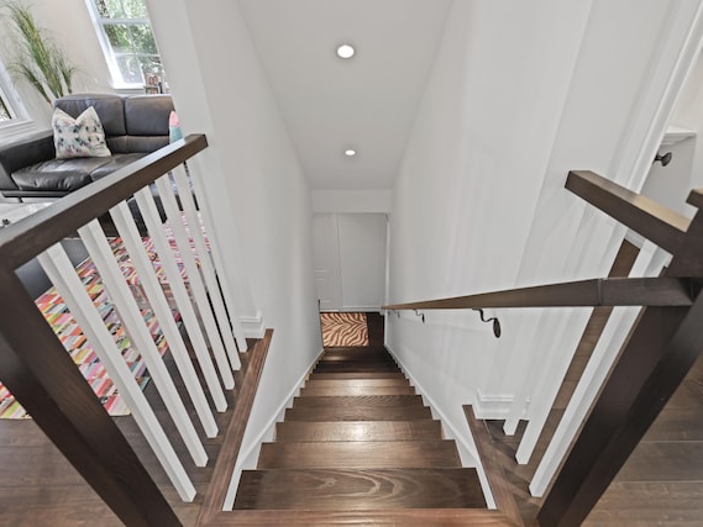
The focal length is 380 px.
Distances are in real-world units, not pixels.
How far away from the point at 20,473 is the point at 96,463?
0.91 metres

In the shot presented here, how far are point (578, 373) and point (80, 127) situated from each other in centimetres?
456

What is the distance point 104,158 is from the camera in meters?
3.78

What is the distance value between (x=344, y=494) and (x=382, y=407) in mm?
1070

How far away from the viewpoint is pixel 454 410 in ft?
6.33

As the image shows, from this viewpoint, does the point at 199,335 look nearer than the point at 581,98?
No

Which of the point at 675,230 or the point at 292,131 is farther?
the point at 292,131

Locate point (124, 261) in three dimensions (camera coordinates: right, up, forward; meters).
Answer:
(-1.34, 0.01, 2.31)

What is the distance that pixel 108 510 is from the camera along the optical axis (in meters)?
1.27

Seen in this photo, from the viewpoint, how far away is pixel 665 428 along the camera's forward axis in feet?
4.54

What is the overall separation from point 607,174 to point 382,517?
1.24 metres

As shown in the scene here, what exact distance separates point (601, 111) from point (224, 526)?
5.35ft

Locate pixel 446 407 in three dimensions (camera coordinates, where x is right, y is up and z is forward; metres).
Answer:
(0.52, -0.79, 2.09)

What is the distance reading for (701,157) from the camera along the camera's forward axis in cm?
217

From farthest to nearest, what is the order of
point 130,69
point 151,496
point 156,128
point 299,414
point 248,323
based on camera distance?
1. point 130,69
2. point 156,128
3. point 299,414
4. point 248,323
5. point 151,496

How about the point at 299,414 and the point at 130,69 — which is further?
the point at 130,69

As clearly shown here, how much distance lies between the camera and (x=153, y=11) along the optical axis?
1246mm

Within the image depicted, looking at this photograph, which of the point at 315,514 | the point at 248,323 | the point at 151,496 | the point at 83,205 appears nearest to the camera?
the point at 83,205

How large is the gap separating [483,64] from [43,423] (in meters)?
1.55

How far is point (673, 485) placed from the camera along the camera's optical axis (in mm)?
1193

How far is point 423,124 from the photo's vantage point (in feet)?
7.95

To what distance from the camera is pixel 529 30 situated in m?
1.07

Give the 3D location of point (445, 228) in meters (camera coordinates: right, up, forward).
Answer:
(0.47, 0.17, 1.92)
